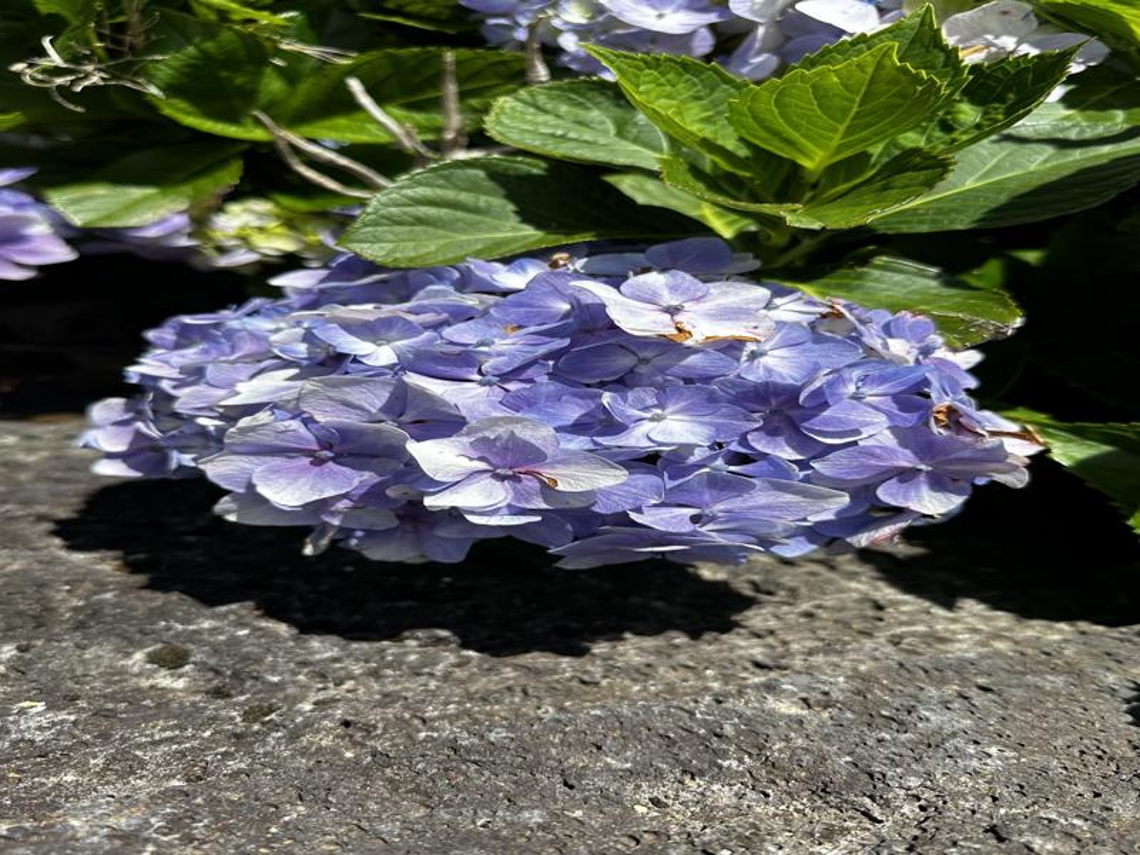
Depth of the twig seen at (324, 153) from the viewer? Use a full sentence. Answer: The camera sees the twig seen at (324, 153) at a depth of 46.8 cm.
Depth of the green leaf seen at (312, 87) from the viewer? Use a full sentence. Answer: The camera sees the green leaf seen at (312, 87) at a depth of 49.9 cm.
